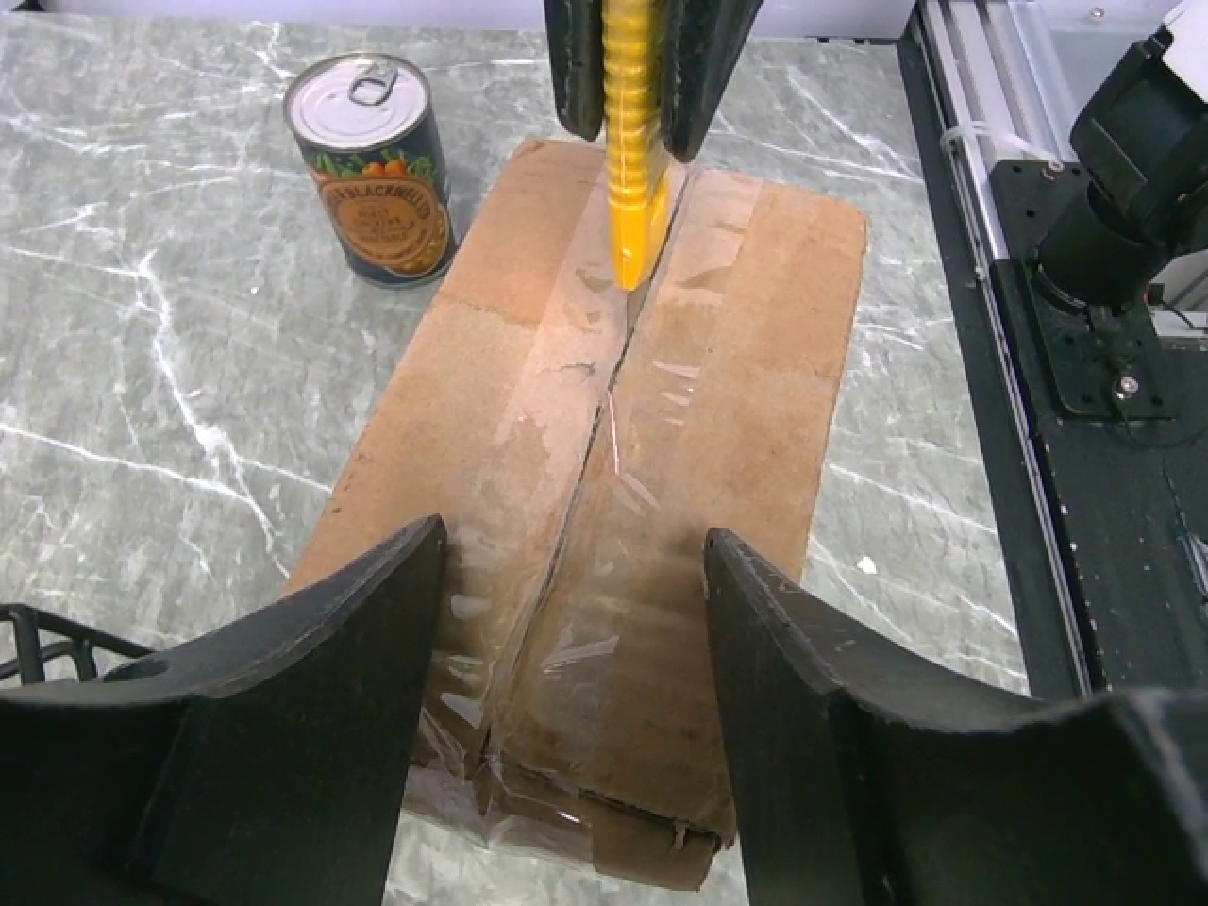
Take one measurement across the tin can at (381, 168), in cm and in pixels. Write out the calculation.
Physical span: about 6.9 cm
Opposite edges: (317, 190), (441, 148)
Apparent span = sqrt((441 - 317)^2 + (190 - 148)^2) = 131 px
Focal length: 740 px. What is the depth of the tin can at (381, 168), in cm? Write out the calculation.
Depth = focal length * physical span / apparent span = 740 * 6.9 / 131 = 39.0 cm
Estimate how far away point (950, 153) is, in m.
0.524
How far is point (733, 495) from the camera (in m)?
0.156
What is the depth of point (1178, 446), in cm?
40.8
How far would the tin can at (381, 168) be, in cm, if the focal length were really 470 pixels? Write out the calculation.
Depth = focal length * physical span / apparent span = 470 * 6.9 / 131 = 24.8 cm
